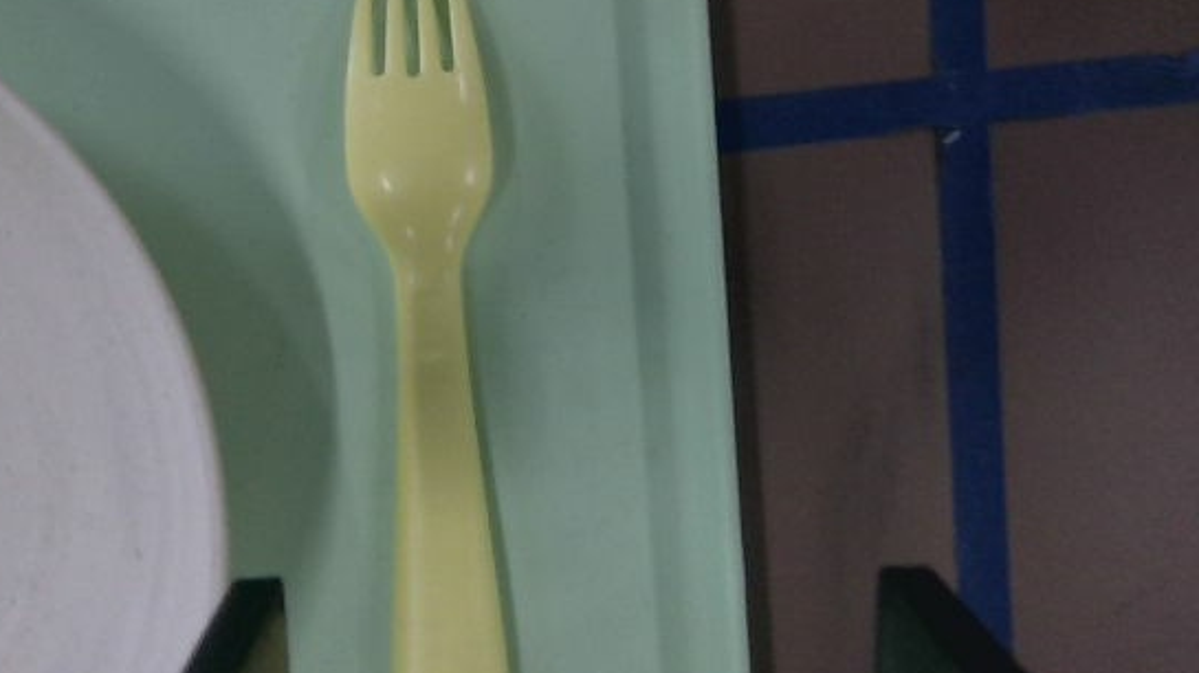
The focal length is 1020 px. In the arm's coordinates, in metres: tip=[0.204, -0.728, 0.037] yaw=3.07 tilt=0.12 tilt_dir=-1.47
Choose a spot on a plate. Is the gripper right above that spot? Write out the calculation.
Plate: at (7, 528)
Going straight down, the gripper lands at: (567, 537)
Offset right in the image ≈ -0.109 m
Offset up in the image ≈ 0.003 m
Image right, in the arm's axes = (cos(yaw), sin(yaw)) = (cos(3.07), sin(3.07)) = (-0.997, 0.072)
Image up, in the arm's axes = (-sin(yaw), cos(yaw)) = (-0.072, -0.997)
Move = offset right × image right + offset up × image up = -0.109 × (-0.997, 0.072) + 0.003 × (-0.072, -0.997) = (0.108, -0.011) m
New position = tip + move = (0.204, -0.728) + (0.108, -0.011) = (0.312, -0.739) m
Distance to move = √(0.108² + (-0.011)²) = 0.109 m
Lined up (within 0.02 m)? 0.109 ≥ 0.02, so no
